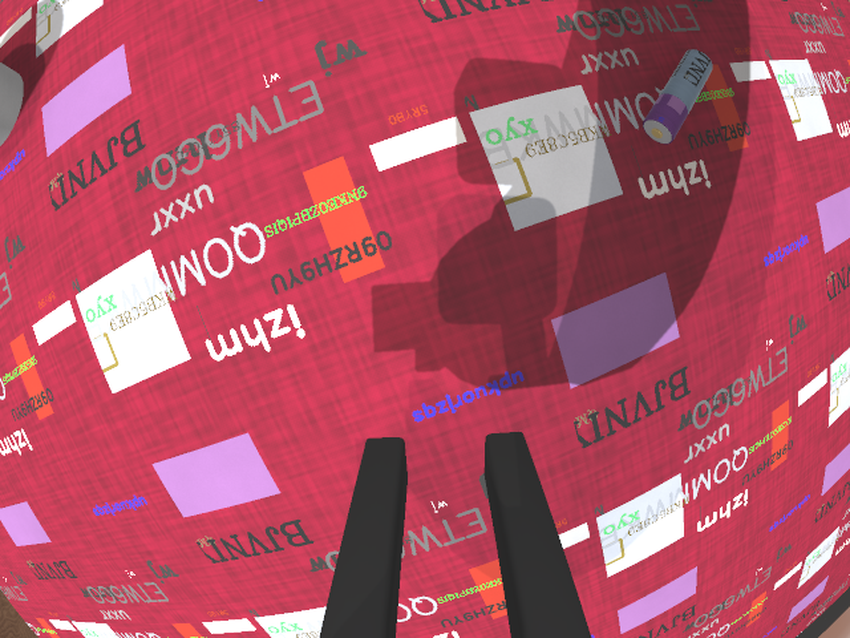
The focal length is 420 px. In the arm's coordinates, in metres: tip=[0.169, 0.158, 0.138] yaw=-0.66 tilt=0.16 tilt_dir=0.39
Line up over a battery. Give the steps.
Battery: at (678, 97)
Where the gripper would land: (429, 387)
Gap right in the picture ~ 0.103 m
Gap up in the picture ~ 0.112 m
Picture right, in the arm's axes = (cos(yaw), sin(yaw)) = (cos(-0.66), sin(-0.66)) = (0.790, -0.613)
Picture up, in the arm's axes = (-sin(yaw), cos(yaw)) = (0.613, 0.790)
Move = gap right * picture right + gap up * picture up = 0.103 * (0.790, -0.613) + 0.112 * (0.613, 0.790) = (0.150, 0.025) m
New position = tip + move = (0.169, 0.158) + (0.150, 0.025) = (0.319, 0.183) m
Distance to move = sqrt(0.150**2 + 0.025**2) = 0.152 m
Lined up before the move (within 0.02 m)? 0.152 >= 0.02, so no
